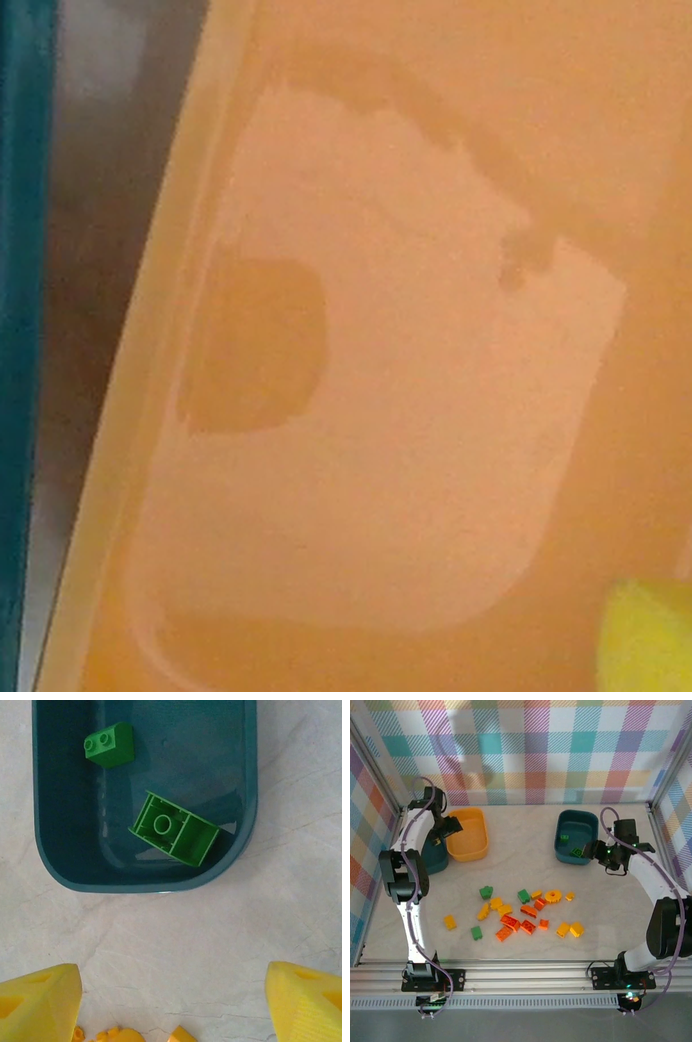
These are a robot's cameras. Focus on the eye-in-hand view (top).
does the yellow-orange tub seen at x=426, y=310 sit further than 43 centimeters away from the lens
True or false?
false
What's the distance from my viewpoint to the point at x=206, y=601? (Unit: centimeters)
19.1 centimeters
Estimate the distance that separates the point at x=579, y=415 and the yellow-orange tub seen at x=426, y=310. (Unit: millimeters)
45 millimeters
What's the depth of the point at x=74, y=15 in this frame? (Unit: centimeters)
16.1 centimeters
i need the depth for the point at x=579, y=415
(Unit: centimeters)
21.0 centimeters
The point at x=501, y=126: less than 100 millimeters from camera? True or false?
false
